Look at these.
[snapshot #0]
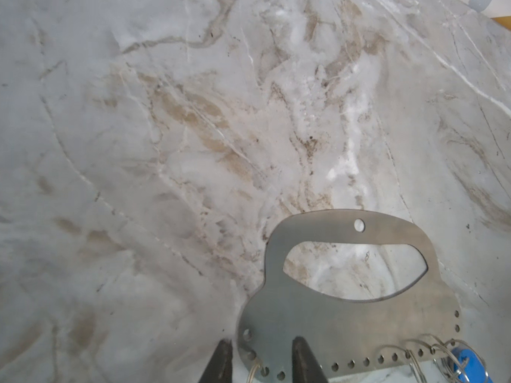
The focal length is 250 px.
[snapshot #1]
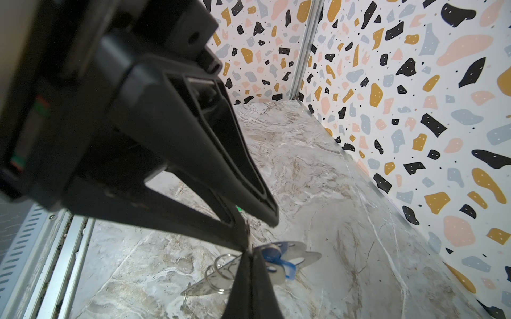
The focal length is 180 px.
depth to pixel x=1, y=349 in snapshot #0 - 8.8cm
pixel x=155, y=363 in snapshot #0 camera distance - 10.1cm
